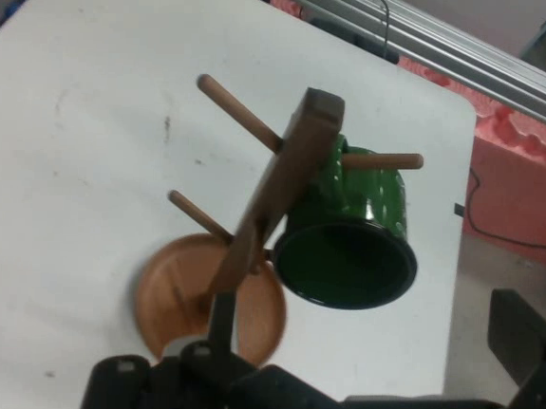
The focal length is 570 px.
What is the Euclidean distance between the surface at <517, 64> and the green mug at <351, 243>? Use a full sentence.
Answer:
The distance from the surface at <517, 64> to the green mug at <351, 243> is 79.4 cm.
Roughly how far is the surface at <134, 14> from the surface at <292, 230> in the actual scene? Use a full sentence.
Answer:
In the real scene, the surface at <134, 14> and the surface at <292, 230> are separated by 49.9 cm, point to point.
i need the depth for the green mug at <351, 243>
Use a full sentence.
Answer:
The distance from the camera to the green mug at <351, 243> is 40.8 cm.
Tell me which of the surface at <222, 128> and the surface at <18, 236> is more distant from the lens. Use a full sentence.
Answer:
Checking the surface at <222, 128> against the surface at <18, 236>, the farther from the camera turns out to be the surface at <222, 128>.
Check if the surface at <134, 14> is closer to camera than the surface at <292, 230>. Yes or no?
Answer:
no
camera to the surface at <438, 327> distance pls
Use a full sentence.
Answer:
From the lens, the surface at <438, 327> is about 63.3 cm away.
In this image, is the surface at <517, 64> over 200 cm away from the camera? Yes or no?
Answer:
no
